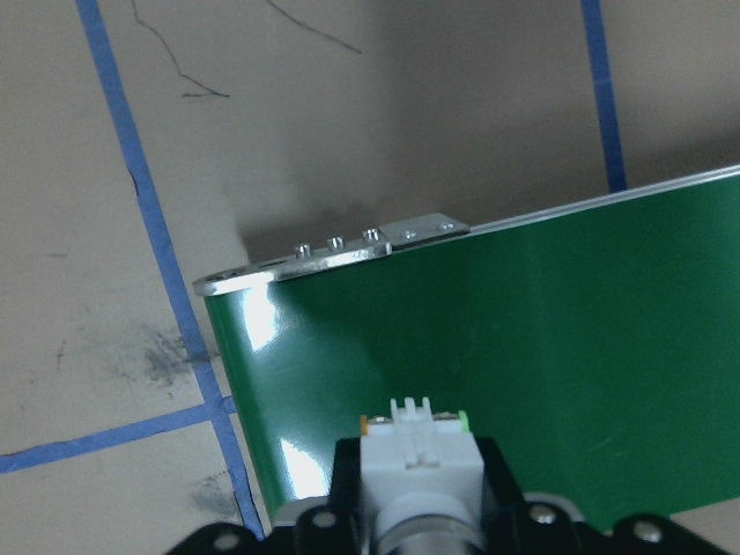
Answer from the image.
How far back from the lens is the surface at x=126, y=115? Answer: I'd estimate 10.5 inches.
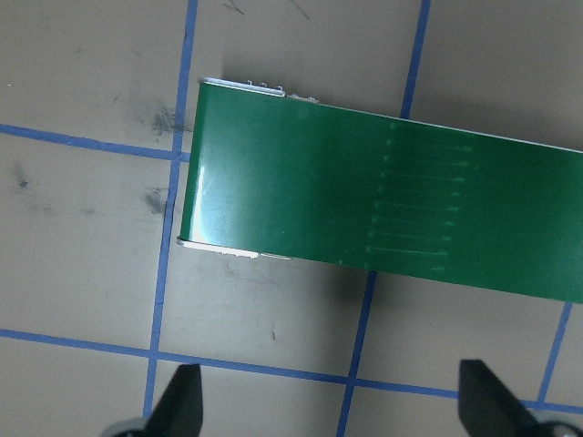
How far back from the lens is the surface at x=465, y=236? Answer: I'd estimate 16.5 inches.
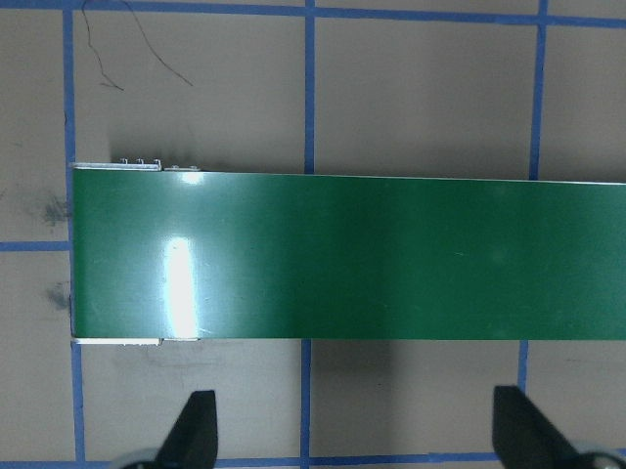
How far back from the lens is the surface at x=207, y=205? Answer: I'd estimate 16.0 inches.
